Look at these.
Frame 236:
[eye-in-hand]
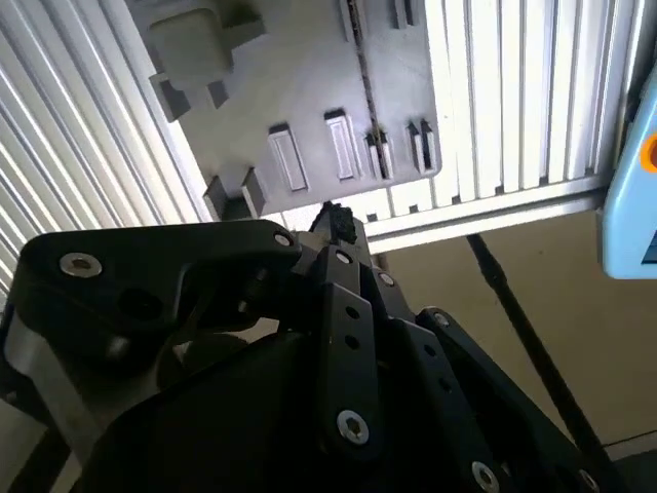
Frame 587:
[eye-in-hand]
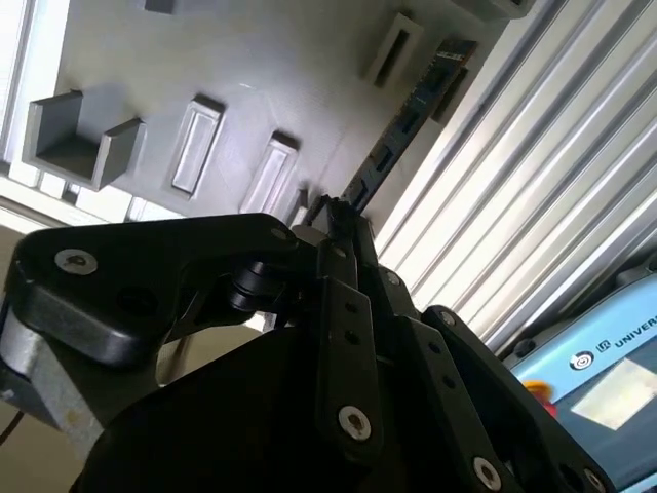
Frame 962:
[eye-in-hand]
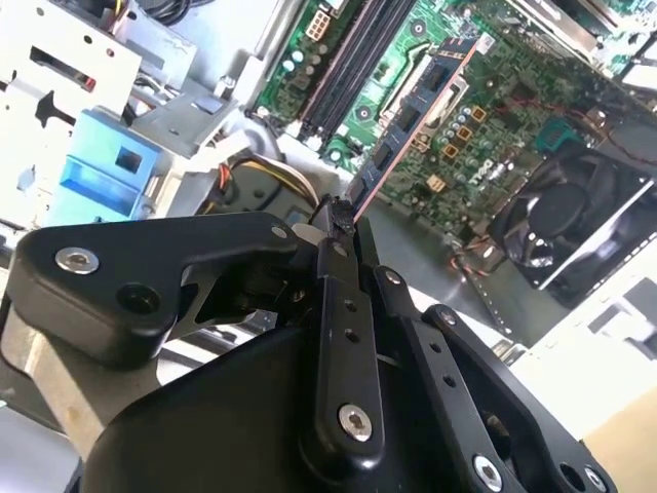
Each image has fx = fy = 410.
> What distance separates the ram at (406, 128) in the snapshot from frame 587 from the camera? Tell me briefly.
Approximately 158 mm.
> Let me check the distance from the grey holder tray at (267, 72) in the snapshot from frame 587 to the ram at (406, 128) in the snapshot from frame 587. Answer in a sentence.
That's roughly 103 mm.
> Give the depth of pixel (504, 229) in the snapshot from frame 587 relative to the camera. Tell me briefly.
282 mm or so.
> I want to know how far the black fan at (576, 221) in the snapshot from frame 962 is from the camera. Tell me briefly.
Maybe 263 mm.
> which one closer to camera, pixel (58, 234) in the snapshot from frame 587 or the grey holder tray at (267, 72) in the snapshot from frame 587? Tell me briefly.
Pixel (58, 234) in the snapshot from frame 587, I think.
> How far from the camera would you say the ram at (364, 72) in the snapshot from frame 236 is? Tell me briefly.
Close to 311 mm.
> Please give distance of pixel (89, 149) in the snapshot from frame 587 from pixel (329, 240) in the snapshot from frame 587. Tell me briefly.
Around 178 mm.
